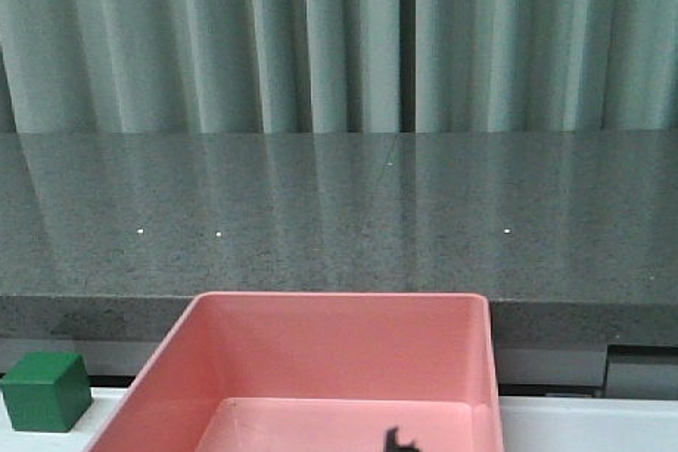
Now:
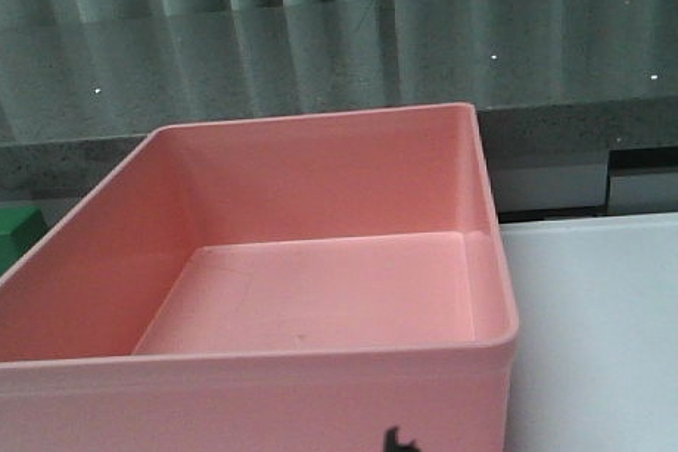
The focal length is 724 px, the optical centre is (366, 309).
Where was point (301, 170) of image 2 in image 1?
[325, 340]
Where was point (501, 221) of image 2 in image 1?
[505, 396]
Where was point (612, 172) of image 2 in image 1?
[610, 359]
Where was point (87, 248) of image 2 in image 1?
[132, 430]
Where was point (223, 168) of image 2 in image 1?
[254, 333]
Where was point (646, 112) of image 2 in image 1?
[643, 316]
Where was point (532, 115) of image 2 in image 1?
[540, 309]
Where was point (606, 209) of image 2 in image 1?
[603, 390]
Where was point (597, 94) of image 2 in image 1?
[599, 294]
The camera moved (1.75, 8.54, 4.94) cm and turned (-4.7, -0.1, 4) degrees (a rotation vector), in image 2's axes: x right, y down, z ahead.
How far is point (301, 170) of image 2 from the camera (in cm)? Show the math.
In image 1: (325, 340)
Lens distortion: small
With the camera's turn undone = (325, 340) rotated by (4.7, 0.1, -4) degrees = (326, 283)
Shift in y = 283 - 170 = 113 px
Pixels from centre = 283 - 309 = -26 px
Depth = (focal length * move down - pixels from centre * move ahead) / shift = (724 * 8.54 - (-26) * 4.94) / 113 = (6182.96 - (-128.44)) / 113 = 6311.4 / 113 = 55.9 cm
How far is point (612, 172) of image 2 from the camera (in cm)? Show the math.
In image 1: (610, 359)
Lens distortion: small
With the camera's turn undone = (610, 359) rotated by (4.7, 0.1, -4) degrees = (612, 282)
Shift in y = 282 - 172 = 110 px
Pixels from centre = 282 - 309 = -27 px
Depth = (focal length * move down - pixels from centre * move ahead) / shift = (724 * 8.54 - (-27) * 4.94) / 110 = (6182.96 - (-133.38)) / 110 = 6316.34 / 110 = 57.4 cm
